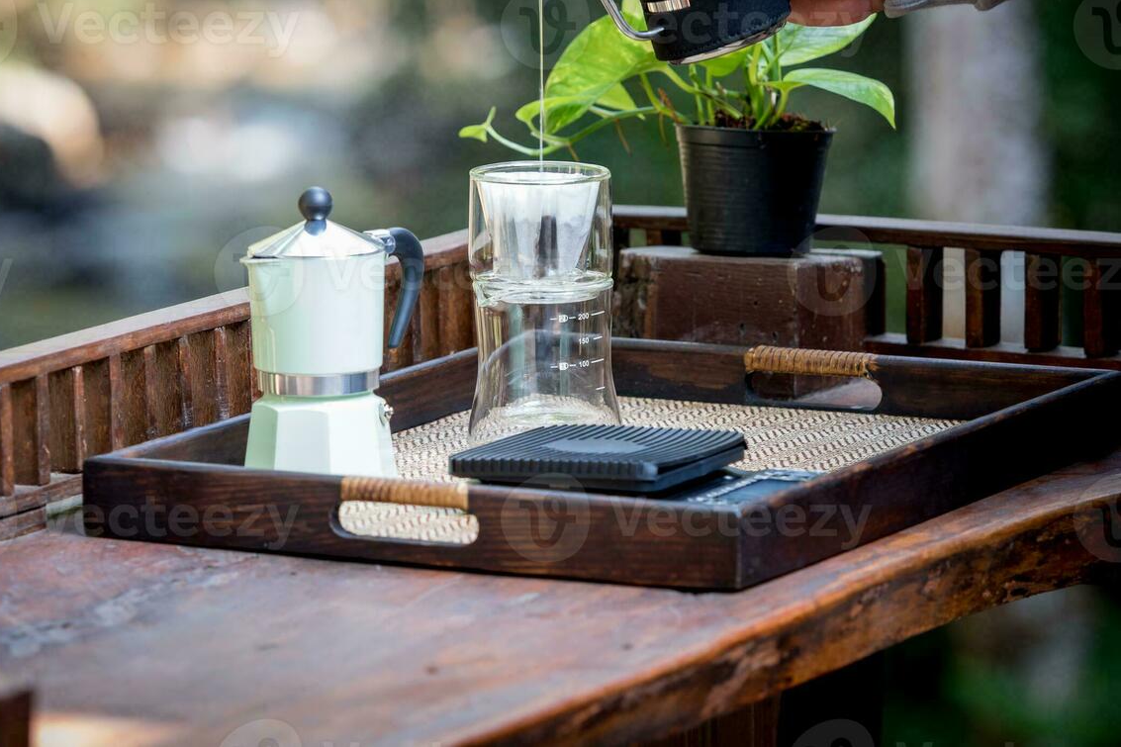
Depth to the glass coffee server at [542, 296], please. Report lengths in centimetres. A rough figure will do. around 142 cm
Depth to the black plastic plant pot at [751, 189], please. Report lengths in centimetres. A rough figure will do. around 165 cm
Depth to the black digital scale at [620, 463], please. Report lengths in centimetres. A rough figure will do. around 123 cm
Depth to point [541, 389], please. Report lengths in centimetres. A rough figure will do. around 143 cm
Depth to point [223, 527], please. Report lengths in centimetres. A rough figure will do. around 127 cm
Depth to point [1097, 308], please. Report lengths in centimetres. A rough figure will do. around 163 cm
